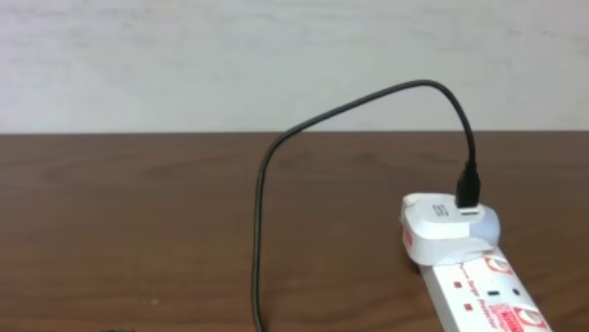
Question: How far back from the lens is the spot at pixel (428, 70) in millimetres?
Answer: 595

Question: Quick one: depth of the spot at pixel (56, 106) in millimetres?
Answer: 613

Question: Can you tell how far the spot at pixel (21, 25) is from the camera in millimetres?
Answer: 573

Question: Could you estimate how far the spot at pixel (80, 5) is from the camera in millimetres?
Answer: 564

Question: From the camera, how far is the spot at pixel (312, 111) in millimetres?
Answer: 618

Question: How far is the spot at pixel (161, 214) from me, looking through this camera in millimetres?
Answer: 456

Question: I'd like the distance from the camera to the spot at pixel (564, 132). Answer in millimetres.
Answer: 596

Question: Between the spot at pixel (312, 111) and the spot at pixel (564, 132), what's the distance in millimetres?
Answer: 335

